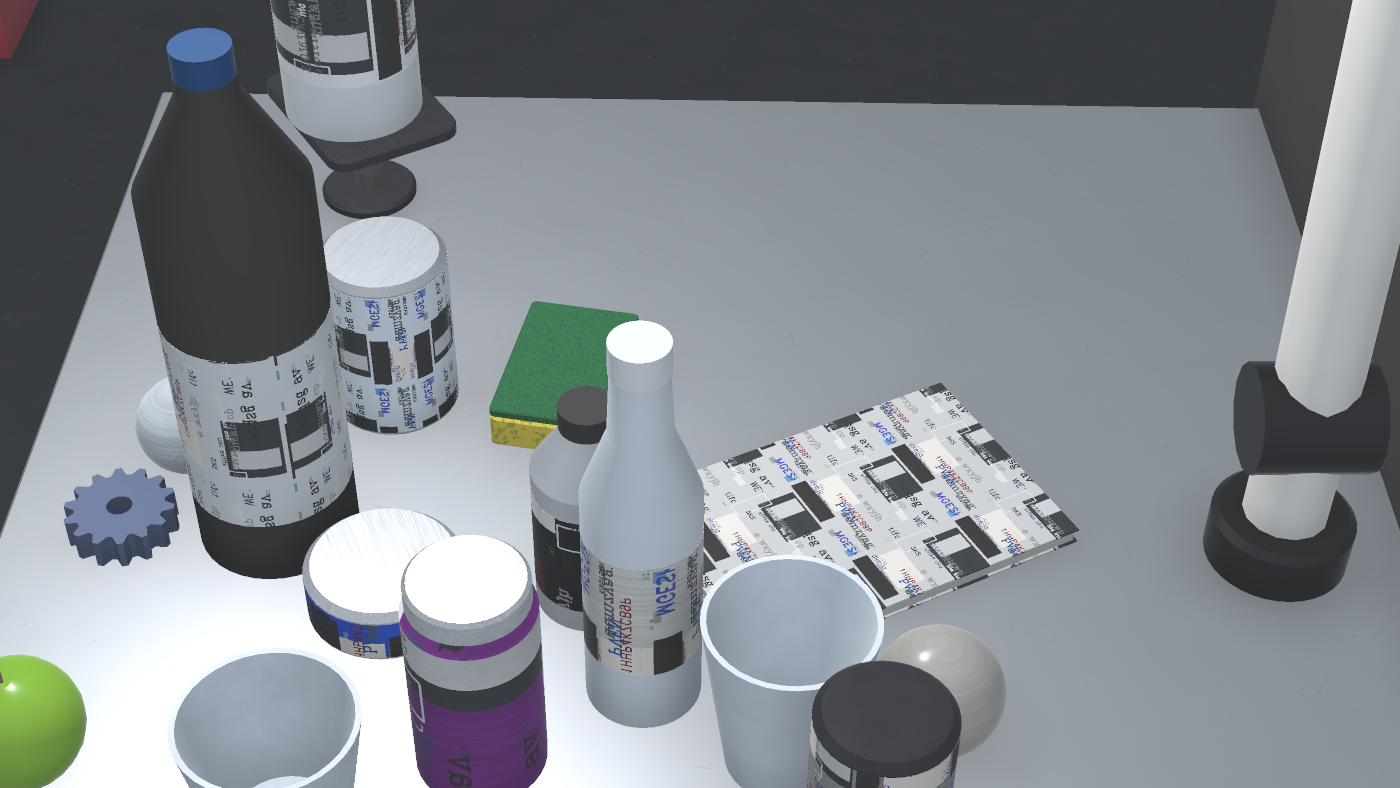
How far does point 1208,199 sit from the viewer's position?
4.677 ft

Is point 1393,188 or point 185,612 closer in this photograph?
point 1393,188

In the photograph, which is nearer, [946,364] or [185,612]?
[185,612]

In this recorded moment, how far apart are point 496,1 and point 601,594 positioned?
87.83 inches

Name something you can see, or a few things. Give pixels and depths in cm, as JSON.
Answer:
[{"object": "sponge", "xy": [550, 368], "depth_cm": 124.4}, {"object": "can", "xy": [365, 578], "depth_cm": 110.5}]

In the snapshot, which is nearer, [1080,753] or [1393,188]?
[1393,188]

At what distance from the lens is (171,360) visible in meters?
1.069

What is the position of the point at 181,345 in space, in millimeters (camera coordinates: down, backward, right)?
(-24, -1053, -258)

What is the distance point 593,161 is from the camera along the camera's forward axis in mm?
1452

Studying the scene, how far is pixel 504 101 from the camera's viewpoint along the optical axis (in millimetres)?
1507

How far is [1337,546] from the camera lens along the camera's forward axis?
1.130 m

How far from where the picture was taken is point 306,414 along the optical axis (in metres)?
1.090

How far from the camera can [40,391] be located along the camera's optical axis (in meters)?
2.465

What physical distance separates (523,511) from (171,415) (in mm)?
203

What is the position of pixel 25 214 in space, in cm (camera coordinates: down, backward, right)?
(-23.1, -272.4, -86.9)

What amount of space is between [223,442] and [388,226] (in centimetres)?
18.5

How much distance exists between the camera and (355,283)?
1171 mm

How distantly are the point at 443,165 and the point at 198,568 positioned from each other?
396 mm
